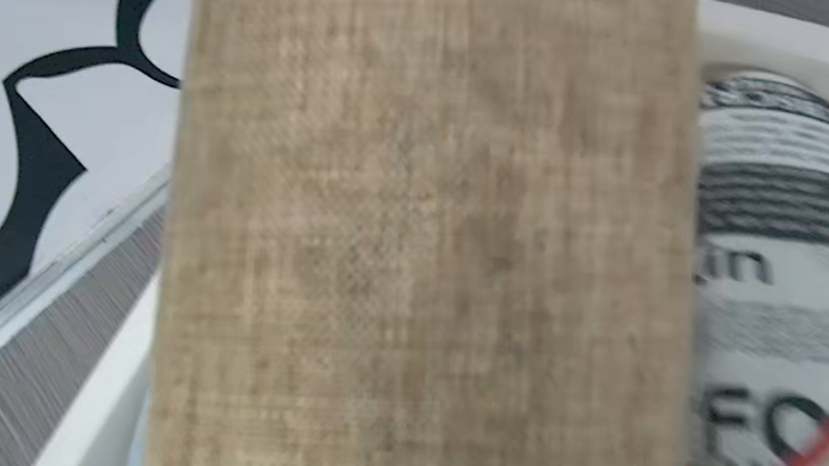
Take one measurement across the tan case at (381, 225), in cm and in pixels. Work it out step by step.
Real span ≈ 5.4 cm
Edge pixels: (169, 212), (692, 244)
Span in pixels = √((692 - 169)² + (244 - 212)²) = 524 px
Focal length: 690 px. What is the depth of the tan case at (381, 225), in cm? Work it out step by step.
Depth = focal length × real span / span in pixels = 690 × 5.4 / 524 = 7.1 cm
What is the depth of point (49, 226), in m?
0.472
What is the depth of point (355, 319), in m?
0.064
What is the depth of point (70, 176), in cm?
46.0
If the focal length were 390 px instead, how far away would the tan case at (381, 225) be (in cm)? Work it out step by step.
Depth = focal length × real span / span in pixels = 390 × 5.4 / 524 = 4.0 cm
